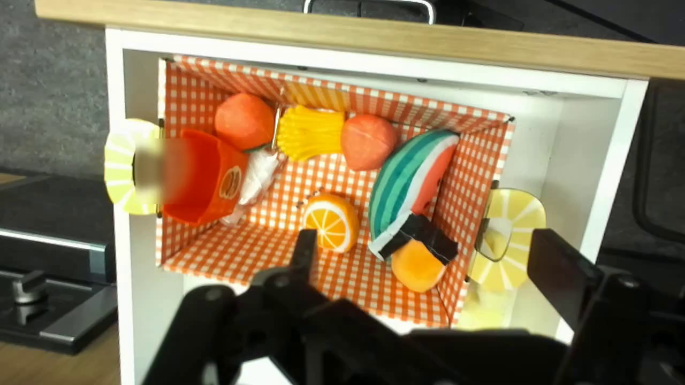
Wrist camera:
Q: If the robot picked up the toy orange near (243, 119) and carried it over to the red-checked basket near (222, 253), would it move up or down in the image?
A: down
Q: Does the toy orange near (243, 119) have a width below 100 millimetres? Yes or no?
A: Yes
